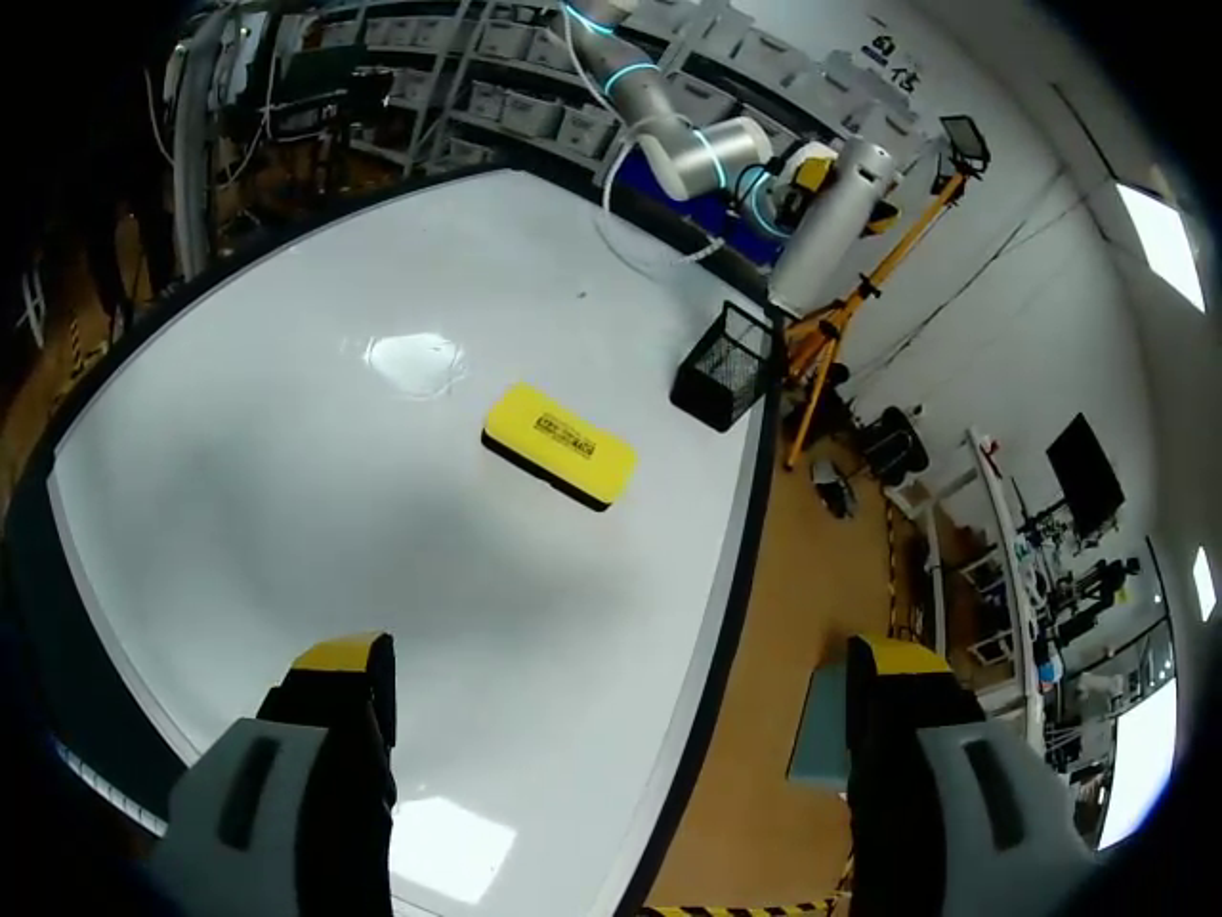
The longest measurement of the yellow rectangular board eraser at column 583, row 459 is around 11 cm.
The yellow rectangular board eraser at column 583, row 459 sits 28 cm from the camera.
